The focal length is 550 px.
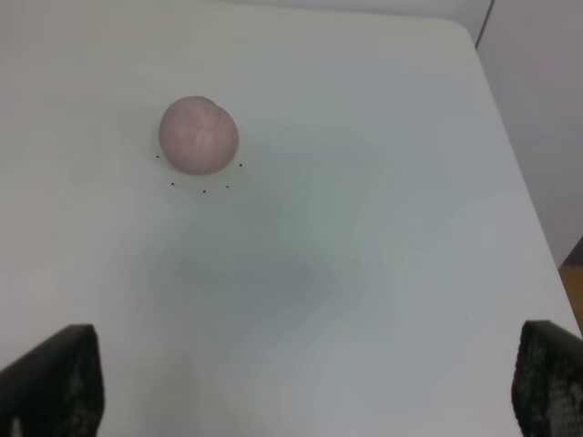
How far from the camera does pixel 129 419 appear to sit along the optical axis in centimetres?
33.4

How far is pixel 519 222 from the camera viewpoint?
0.46 metres

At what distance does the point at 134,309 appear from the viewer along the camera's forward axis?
38.2 centimetres

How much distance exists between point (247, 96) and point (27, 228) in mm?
233

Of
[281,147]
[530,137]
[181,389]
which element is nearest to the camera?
[181,389]

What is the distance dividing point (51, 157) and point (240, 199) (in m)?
0.16

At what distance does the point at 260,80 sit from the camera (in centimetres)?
55.7

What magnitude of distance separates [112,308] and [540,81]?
54.5 centimetres

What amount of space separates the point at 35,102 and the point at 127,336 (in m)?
0.26

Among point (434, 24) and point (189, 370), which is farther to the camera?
point (434, 24)

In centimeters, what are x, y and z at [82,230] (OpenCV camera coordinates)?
(-15.9, 0.9, 42.2)

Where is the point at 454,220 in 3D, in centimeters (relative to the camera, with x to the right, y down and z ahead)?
(13.1, 0.1, 45.6)

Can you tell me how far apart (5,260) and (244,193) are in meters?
0.18

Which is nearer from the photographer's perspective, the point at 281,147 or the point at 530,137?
the point at 281,147

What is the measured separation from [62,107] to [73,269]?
0.602 feet

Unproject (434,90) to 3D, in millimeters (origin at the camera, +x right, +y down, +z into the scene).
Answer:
(143, -131, 567)

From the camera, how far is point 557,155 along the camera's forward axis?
733 millimetres

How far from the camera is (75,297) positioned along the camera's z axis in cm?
38.5

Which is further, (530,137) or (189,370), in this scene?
(530,137)

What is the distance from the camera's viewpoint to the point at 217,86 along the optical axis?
0.55 metres

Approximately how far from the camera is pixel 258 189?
46.2cm

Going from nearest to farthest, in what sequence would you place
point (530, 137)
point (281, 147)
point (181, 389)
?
1. point (181, 389)
2. point (281, 147)
3. point (530, 137)

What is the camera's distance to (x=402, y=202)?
1.525 ft
